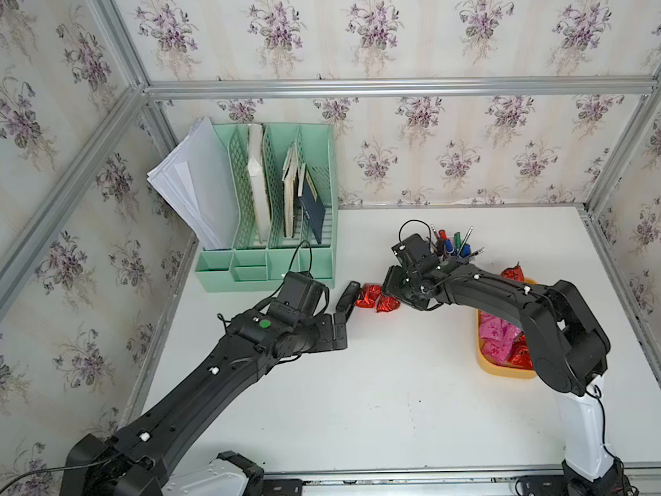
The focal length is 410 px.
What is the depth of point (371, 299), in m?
1.00
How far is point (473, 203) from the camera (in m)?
1.27
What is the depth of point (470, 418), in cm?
85.4
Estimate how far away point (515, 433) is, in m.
0.84
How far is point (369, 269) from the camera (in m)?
1.10
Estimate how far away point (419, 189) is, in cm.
124.6
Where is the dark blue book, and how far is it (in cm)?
(312, 204), 111.5 cm
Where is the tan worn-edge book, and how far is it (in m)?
(289, 177), 1.000 m
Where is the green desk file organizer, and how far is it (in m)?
(283, 181), 0.999 m
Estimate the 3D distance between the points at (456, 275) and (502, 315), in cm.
11.5
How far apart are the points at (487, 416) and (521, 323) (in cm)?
38.3
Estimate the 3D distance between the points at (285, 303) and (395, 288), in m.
0.32
